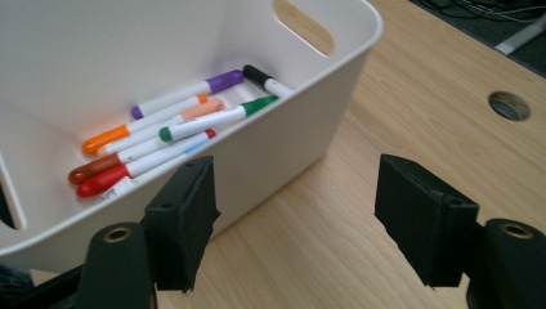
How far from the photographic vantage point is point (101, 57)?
24.3 cm

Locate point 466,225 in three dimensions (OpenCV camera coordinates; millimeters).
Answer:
(47, 18, 68)

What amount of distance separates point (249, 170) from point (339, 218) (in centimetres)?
12.6

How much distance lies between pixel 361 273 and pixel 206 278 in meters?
0.131

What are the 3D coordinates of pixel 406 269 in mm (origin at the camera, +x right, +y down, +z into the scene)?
(116, 101, 242)

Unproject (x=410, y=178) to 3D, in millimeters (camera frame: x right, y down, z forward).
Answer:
(41, 7, 82)

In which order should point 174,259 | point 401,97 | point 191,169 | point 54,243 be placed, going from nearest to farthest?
point 174,259
point 191,169
point 54,243
point 401,97

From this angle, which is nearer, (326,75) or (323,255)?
(326,75)

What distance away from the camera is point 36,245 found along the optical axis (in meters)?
0.107

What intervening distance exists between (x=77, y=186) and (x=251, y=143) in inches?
7.91

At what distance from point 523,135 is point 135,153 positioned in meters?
0.427

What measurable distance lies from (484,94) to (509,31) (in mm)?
1592

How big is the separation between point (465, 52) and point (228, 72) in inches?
13.22

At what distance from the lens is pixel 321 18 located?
225 mm

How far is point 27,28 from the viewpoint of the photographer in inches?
7.89

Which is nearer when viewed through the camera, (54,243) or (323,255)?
(54,243)

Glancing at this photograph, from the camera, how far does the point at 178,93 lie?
30.7cm

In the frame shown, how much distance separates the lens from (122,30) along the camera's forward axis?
0.240m

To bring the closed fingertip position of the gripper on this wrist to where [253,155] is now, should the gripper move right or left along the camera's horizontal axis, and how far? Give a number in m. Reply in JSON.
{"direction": "left", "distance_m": 0.020}

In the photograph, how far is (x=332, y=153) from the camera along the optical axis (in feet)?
0.979

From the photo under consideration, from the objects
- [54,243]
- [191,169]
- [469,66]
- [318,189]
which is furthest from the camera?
[469,66]

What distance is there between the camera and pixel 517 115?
345 mm

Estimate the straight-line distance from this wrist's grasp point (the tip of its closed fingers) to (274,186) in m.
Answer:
0.130

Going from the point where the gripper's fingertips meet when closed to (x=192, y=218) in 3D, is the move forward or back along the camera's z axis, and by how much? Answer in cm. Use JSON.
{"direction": "back", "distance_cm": 3.7}

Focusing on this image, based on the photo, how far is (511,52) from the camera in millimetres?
1348

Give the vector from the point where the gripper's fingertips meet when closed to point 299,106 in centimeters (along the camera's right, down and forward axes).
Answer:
(0.6, -3.3, 4.3)

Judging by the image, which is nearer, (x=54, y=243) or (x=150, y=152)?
(x=54, y=243)
